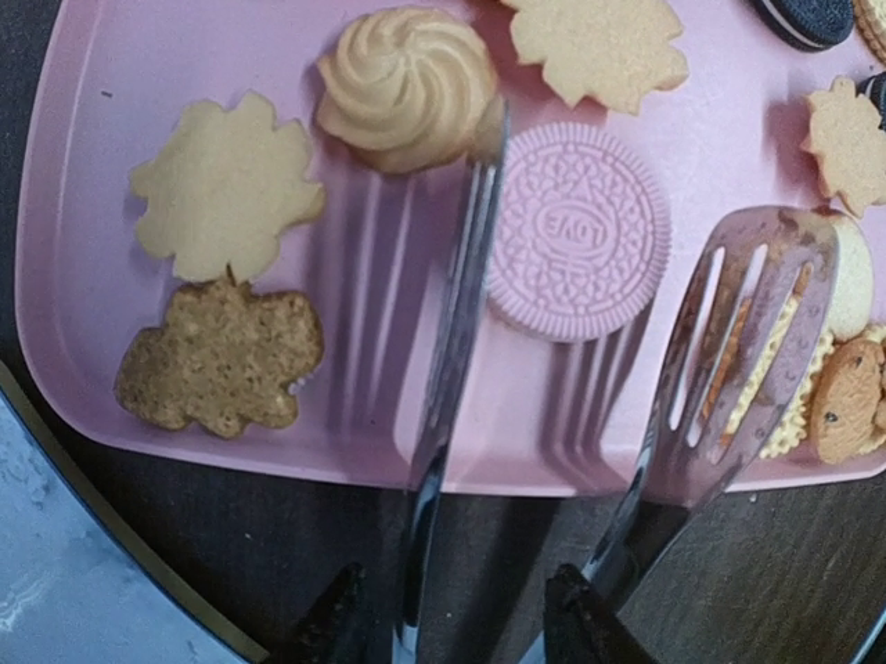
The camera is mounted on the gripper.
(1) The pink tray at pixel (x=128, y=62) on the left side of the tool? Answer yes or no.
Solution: Yes
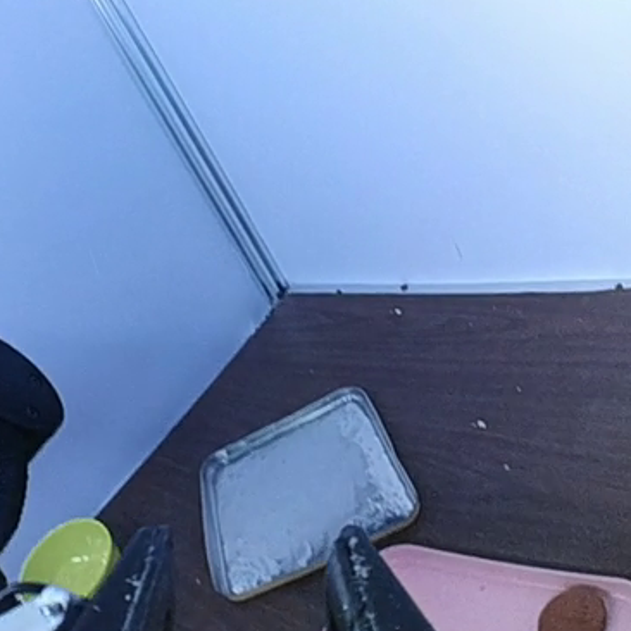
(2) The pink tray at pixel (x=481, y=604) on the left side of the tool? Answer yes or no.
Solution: No
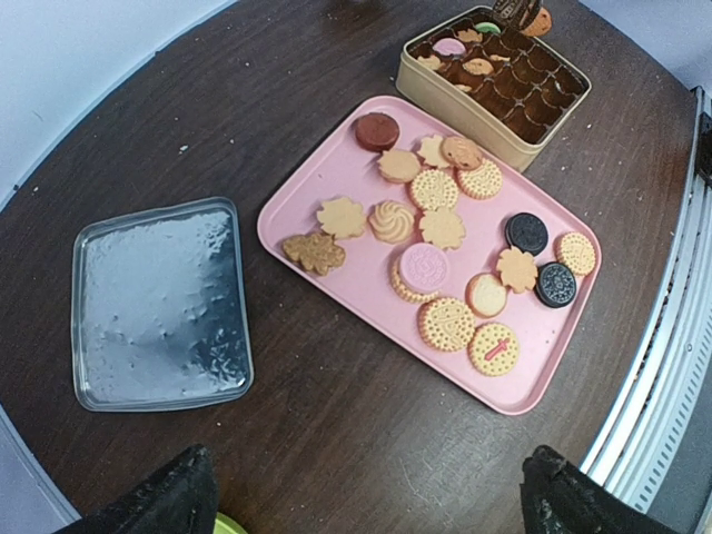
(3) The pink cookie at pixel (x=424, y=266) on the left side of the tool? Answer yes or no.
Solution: No
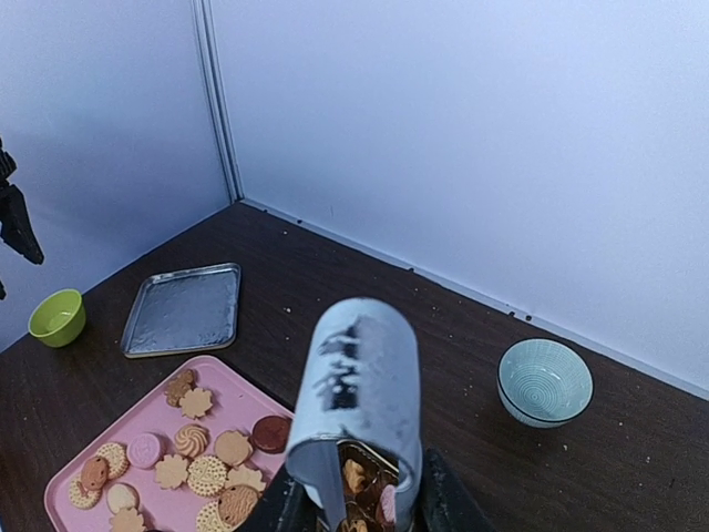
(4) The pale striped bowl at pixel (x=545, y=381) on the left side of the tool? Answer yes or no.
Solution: No
